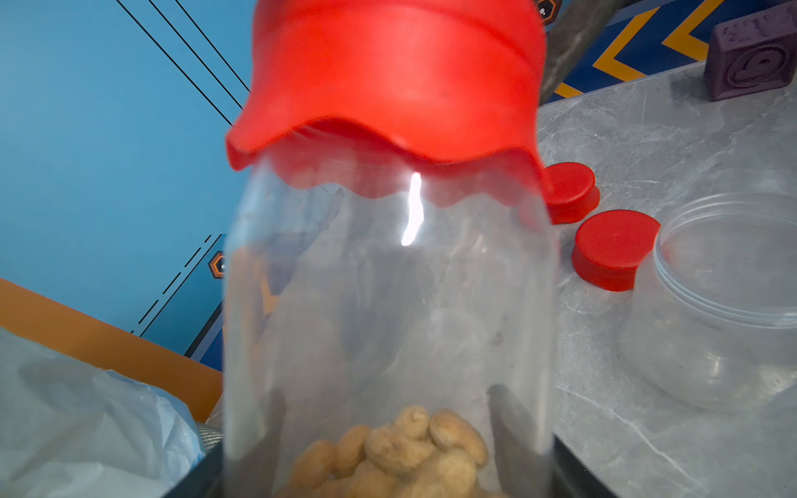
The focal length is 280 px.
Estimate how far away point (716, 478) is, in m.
0.171
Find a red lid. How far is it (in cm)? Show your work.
Position in the image: (615, 237)
Edges: (594, 284), (628, 210)
Span in pixels = sqrt((628 - 594)**2 + (284 - 210)**2) = 81 px
Physical span ~ 7.2 cm
Distance = focal length * physical span / span in pixels = 280 * 7.2 / 81 = 24.9 cm
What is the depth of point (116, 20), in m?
0.369
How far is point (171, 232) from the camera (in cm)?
41.5
